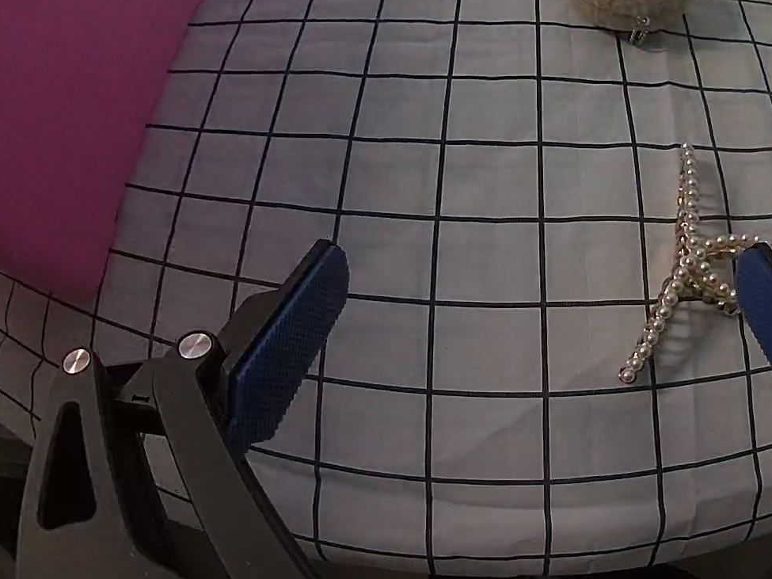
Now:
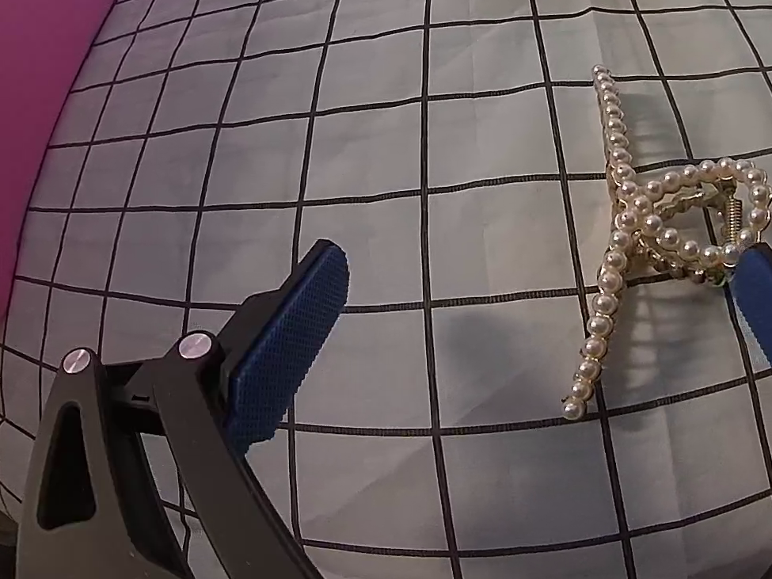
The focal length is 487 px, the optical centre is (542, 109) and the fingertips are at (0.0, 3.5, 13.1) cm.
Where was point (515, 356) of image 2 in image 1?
[602, 344]
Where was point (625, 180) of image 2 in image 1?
[693, 235]
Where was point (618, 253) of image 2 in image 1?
[679, 282]
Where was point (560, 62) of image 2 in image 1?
[642, 126]
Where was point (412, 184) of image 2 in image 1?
[532, 213]
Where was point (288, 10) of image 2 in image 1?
[407, 35]
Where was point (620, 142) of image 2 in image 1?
[693, 206]
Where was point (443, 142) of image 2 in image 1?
[555, 181]
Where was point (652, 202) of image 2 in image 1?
[706, 253]
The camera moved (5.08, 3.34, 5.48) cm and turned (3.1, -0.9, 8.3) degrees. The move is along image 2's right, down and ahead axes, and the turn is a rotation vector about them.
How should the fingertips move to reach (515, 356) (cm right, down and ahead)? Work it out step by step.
Same point in image 1: (602, 344)
Lens distortion: too large to triangulate
Depth by eye ≈ 12.9 cm
Right of the camera ≈ -0.8 cm
Down from the camera ≈ 7.2 cm
From the fingertips = (right, down, depth) - fingertips = (-0.8, 7.2, 12.9) - (0.0, 3.5, 13.1) = (-0.8, 3.7, -0.2) cm
Would the fingertips close on that exact spot? no
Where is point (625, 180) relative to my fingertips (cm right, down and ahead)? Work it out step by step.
Same point in image 1: (693, 235)
Lens distortion: too large to triangulate
Depth by eye ≈ 13.4 cm
Right of the camera = (x - centre x) * depth / focal length = (625 - 542) * 13.4 / 487 = 2.3 cm
Down from the camera = (y - centre y) * depth / focal length = (180 - 109) * 13.4 / 487 = 2.0 cm
From the fingertips = (right, down, depth) - fingertips = (2.3, 2.0, 13.4) - (0.0, 3.5, 13.1) = (2.3, -1.5, 0.3) cm
Would the fingertips close on that exact spot? maybe
